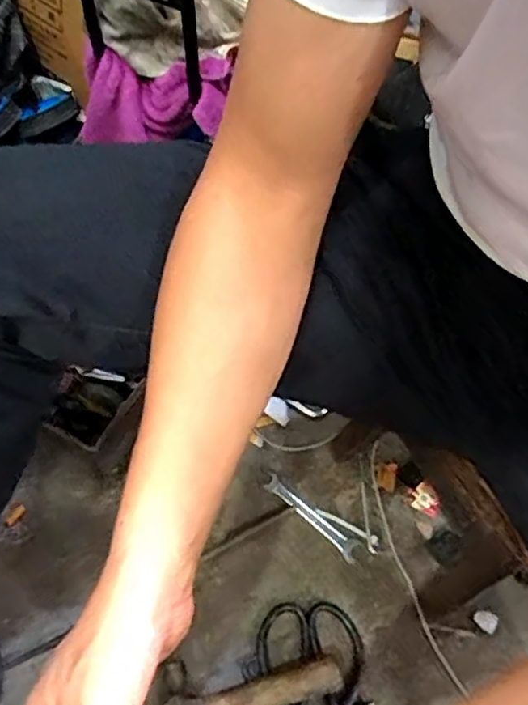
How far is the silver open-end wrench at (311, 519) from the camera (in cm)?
73.2
